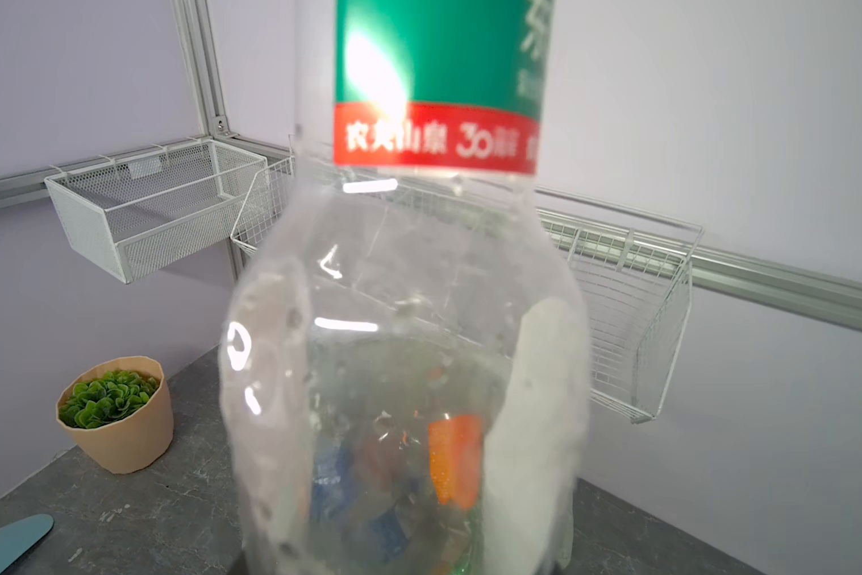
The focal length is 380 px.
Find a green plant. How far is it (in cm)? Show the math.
Position in the image: (103, 401)
Endpoints: (100, 377), (117, 420)
Size in the image = √((117 − 100)² + (420 − 377)²) = 46 px
Real size ≈ 7.0 cm
Depth = focal length × real size ÷ size in the image = 380 × 7.0 ÷ 46 = 57.8 cm
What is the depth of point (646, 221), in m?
0.426
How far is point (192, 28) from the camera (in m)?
0.625
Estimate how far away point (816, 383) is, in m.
0.411
